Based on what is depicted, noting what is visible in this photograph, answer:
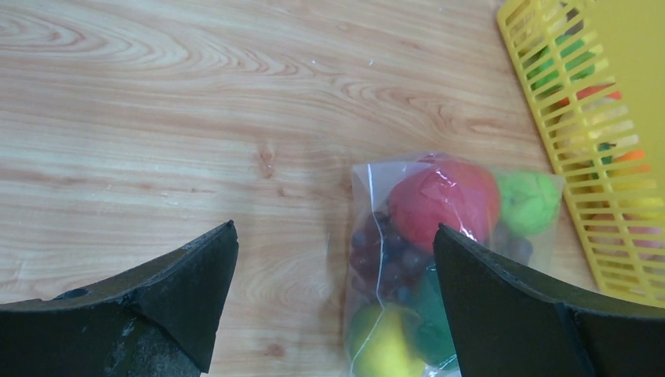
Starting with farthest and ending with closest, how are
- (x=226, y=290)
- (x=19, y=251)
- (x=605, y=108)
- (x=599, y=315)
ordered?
1. (x=605, y=108)
2. (x=19, y=251)
3. (x=226, y=290)
4. (x=599, y=315)

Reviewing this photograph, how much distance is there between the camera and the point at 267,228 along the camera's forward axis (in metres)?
0.311

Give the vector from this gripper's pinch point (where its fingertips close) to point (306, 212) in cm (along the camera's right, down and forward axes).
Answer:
(-3.0, 0.2, 17.4)

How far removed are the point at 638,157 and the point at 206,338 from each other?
1.338 ft

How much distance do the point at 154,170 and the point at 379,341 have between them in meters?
0.233

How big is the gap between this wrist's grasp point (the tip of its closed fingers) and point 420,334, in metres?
0.153

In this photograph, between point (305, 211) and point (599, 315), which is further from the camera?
point (305, 211)

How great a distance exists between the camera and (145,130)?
0.292 metres

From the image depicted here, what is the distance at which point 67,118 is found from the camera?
0.903 ft

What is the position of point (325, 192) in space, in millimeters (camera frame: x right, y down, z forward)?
(-13, 1, 332)

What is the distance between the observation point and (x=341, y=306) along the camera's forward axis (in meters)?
0.321

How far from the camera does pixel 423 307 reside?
253mm

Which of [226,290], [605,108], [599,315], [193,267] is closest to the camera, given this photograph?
[599,315]

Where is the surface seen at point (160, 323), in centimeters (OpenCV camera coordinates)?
(-4.4, 3.2, 8.3)

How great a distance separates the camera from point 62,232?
26.4cm

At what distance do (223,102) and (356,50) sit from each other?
0.498 feet

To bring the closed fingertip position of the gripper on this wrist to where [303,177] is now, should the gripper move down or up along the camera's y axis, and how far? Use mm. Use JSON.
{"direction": "up", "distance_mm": 31}

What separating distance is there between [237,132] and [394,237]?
0.173m

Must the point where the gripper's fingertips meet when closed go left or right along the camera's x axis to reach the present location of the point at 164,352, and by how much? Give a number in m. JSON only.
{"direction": "left", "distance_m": 0.043}

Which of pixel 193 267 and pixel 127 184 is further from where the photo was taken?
pixel 127 184

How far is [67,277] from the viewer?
10.25 inches

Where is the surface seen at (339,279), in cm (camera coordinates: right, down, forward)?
(0.1, 8.3, 32.5)

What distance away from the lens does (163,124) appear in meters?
0.297

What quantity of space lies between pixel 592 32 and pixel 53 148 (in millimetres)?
492

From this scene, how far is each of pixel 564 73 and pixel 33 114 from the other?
49.9 cm

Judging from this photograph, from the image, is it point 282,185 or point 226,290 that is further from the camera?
point 282,185

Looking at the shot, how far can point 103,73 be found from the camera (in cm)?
28.8
